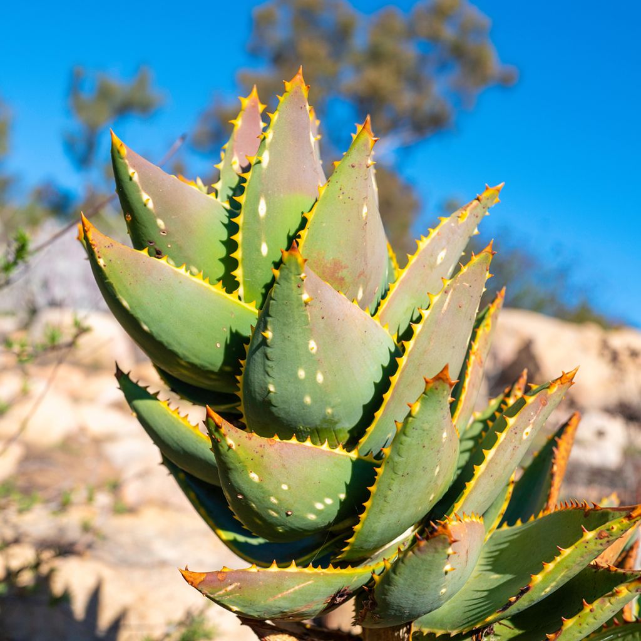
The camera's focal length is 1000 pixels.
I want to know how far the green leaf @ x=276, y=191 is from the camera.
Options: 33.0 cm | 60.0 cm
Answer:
60.0 cm
